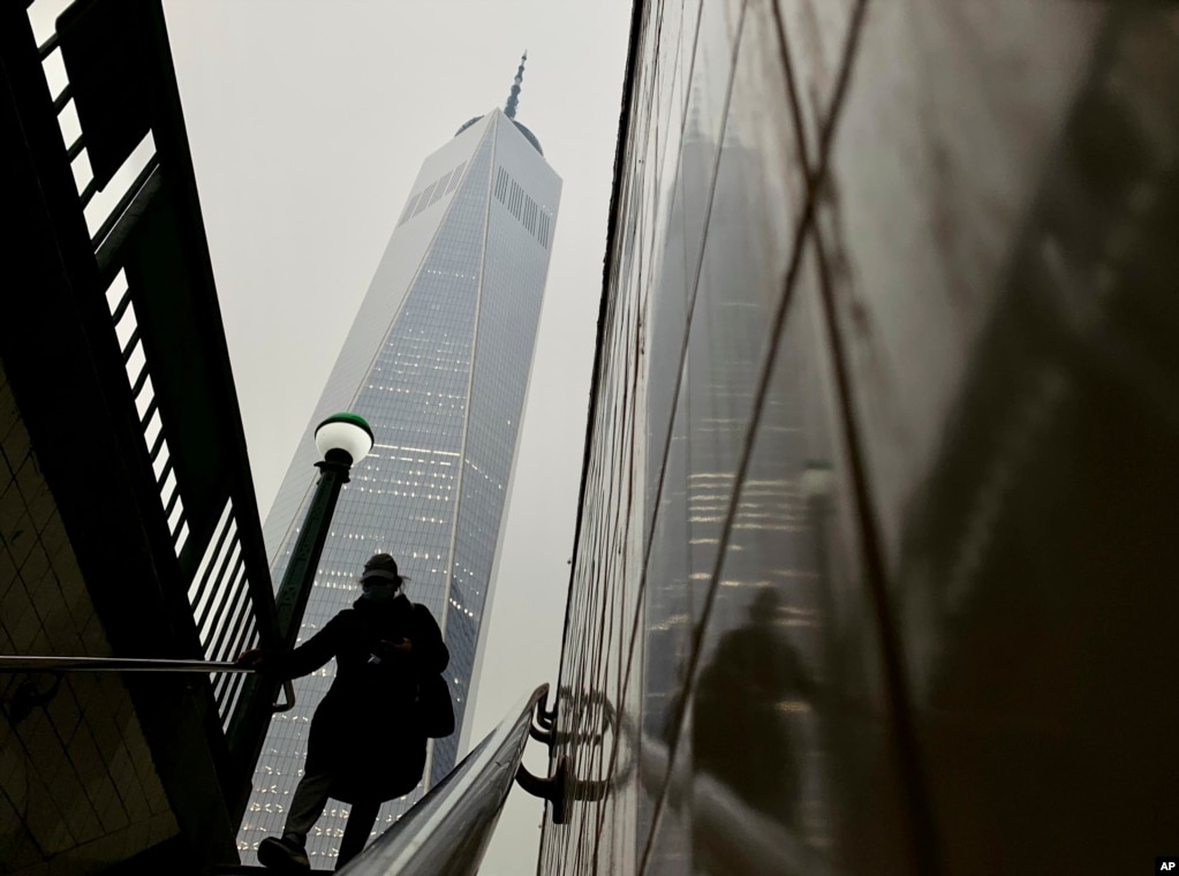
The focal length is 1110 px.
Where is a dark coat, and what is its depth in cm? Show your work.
Pixel: (368, 696)
Edge pixels: (359, 802), (375, 602)
Apparent size = √((375 − 359)² + (802 − 602)²) = 201 px
Actual size ≈ 89.4 cm
Distance = focal length × actual size ÷ apparent size = 1110 × 89.4 ÷ 201 = 493.7 cm
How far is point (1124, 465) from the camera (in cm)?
163.3
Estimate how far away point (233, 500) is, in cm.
602.0
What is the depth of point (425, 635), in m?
5.162
